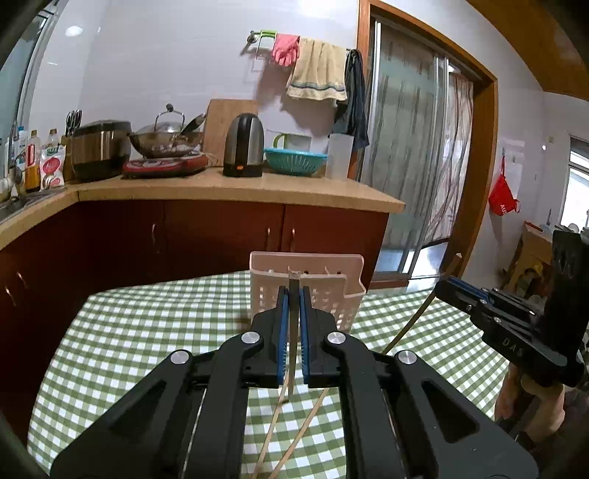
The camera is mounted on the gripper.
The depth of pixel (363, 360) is 2.4 in.
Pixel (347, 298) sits 13.4 in from the camera.
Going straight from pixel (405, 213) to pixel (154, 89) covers 75.6 in.
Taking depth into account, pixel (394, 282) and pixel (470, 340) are 56.5 in apart.
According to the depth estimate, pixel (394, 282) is 68.1 in from the camera.
